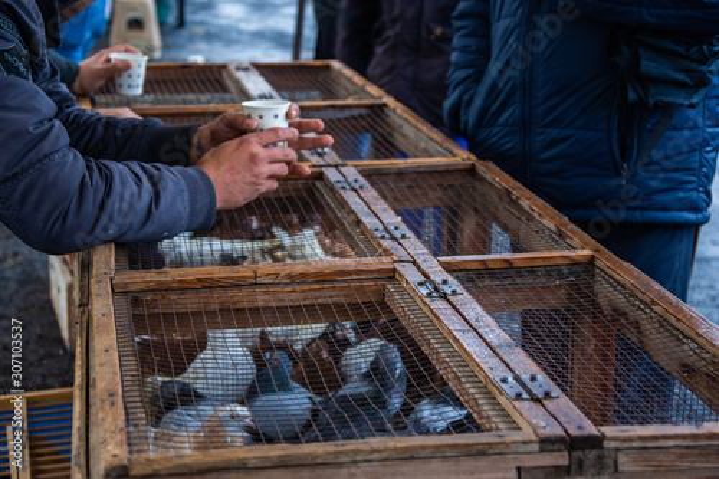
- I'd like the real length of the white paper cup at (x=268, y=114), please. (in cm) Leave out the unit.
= 8
